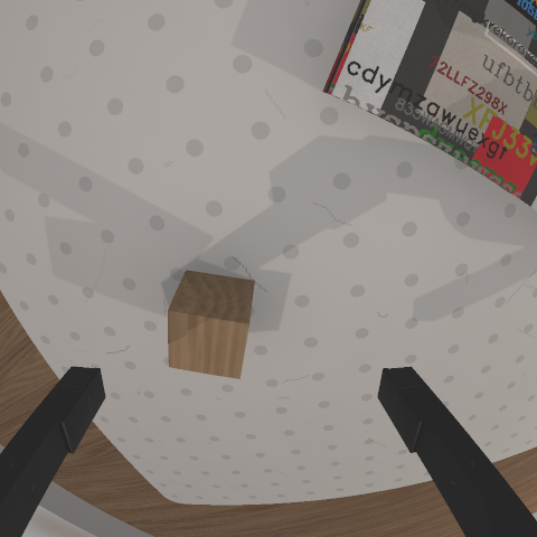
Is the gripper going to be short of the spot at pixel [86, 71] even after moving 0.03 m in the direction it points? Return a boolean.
False

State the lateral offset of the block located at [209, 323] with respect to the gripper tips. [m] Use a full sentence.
To line the gripper up with the block located at [209, 323], it needs to move 0.011 m to the left.

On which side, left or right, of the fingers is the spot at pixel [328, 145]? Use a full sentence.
Aligning the TCP with the spot at pixel [328, 145] requires a shift to the right.

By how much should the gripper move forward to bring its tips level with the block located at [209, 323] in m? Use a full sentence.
For the fingertips to be even with the block located at [209, 323], the arm must advance 0.011 m.

